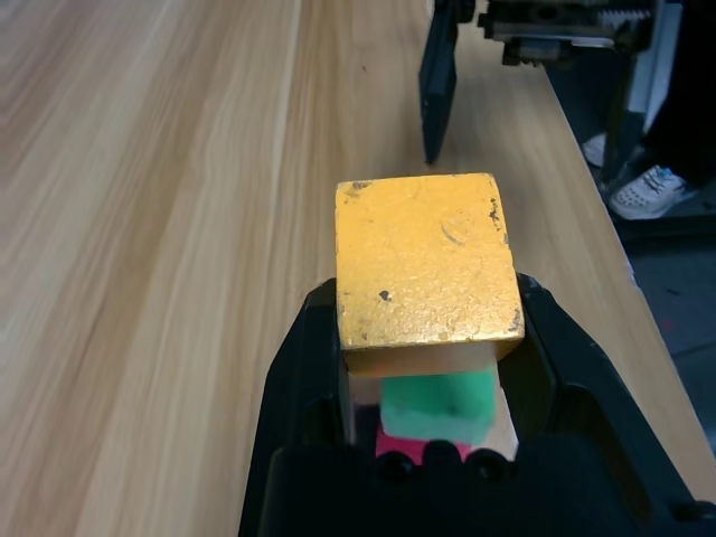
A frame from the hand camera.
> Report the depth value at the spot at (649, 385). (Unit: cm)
23.1cm, roughly.
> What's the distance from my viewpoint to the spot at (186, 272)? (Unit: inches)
I'd estimate 11.6in.
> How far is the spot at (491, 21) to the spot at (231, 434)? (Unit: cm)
Close to 24.4cm.
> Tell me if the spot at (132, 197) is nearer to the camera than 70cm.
yes
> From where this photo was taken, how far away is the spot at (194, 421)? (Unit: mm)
The spot at (194, 421) sits about 239mm away.
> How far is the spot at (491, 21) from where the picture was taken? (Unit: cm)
Its depth is about 20.4cm.
